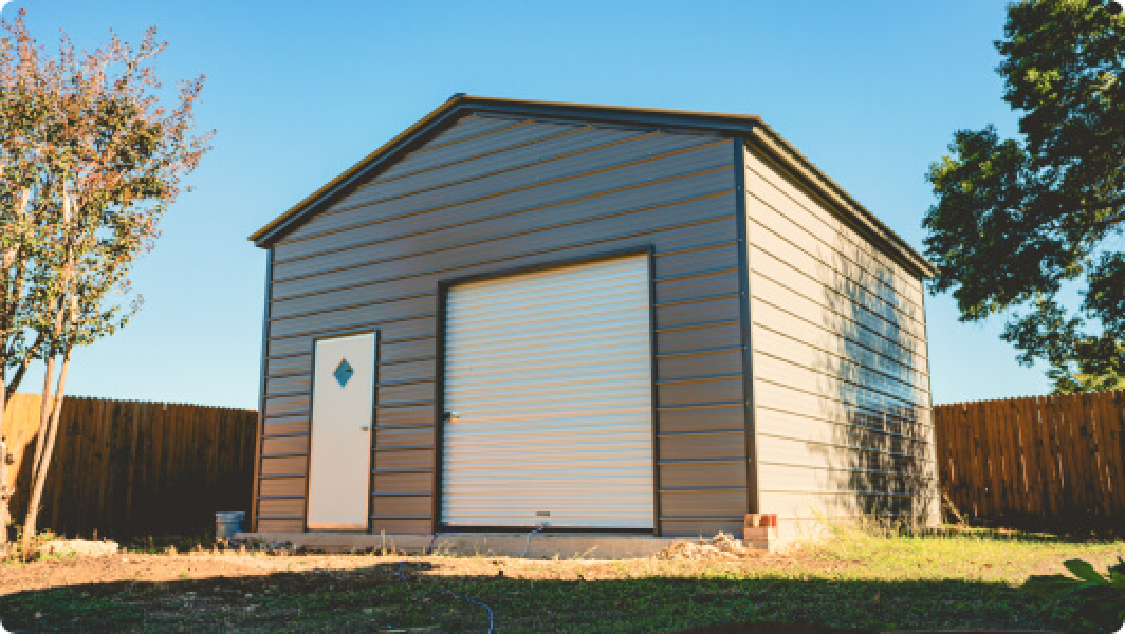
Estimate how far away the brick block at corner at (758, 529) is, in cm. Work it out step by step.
Edges: (743, 527), (778, 527)
Physical size ≈ 29.1 cm
Size in pixels = 778 - 743 = 35 px
Focal length ≈ 830 px
Depth = focal length * physical size / size in pixels = 830 * 29.1 / 35 = 690.1 cm
